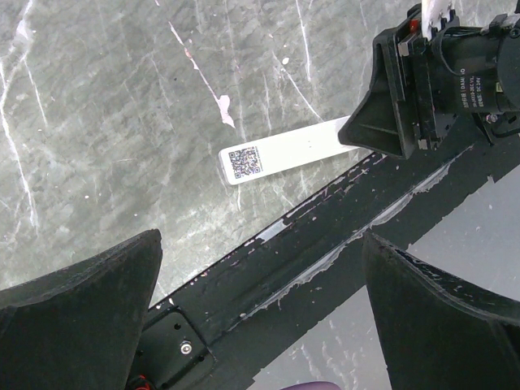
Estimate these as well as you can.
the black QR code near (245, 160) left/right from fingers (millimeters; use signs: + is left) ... +23
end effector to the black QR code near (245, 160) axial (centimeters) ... 15
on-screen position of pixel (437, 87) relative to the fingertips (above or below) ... above
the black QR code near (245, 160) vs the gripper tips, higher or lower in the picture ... higher
